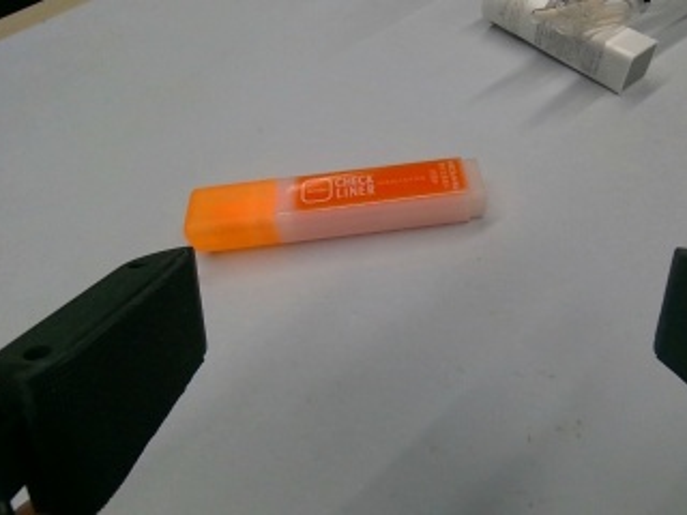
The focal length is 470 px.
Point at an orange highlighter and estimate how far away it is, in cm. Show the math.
Position in the image: (273, 211)
Endpoints: (186, 222), (482, 186)
Size in pixels = √((482 − 186)² + (222 − 186)²) = 298 px
True size ≈ 11.5 cm
Distance from the camera = focal length × true size ÷ size in pixels = 470 × 11.5 ÷ 298 = 18.1 cm
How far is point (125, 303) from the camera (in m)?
0.068
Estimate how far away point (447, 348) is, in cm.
15.9
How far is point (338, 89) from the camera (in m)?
0.246
